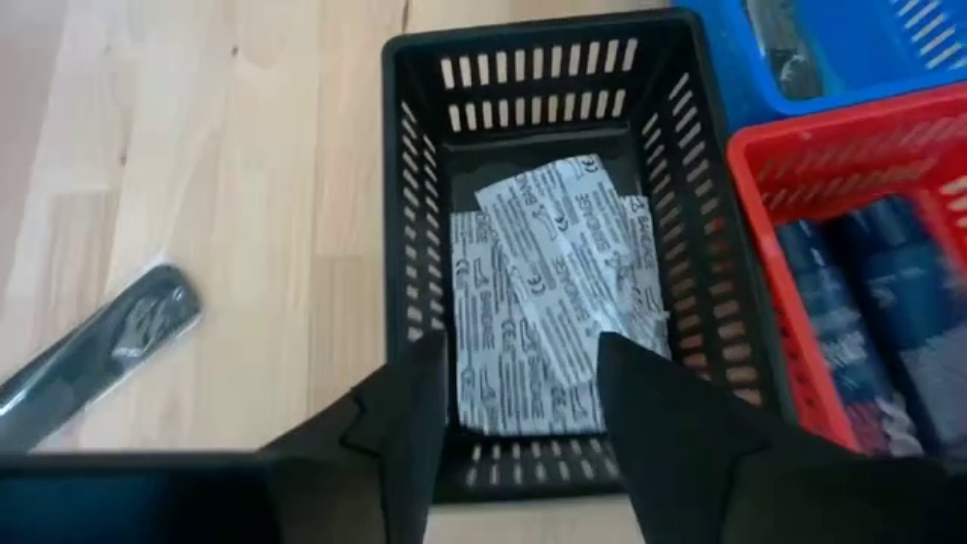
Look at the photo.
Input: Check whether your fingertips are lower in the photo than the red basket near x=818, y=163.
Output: yes
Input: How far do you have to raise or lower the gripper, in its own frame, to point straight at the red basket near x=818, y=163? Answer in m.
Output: up: 0.030
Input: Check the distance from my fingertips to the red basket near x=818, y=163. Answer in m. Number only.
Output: 0.135
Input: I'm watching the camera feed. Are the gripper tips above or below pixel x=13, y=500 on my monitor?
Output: above
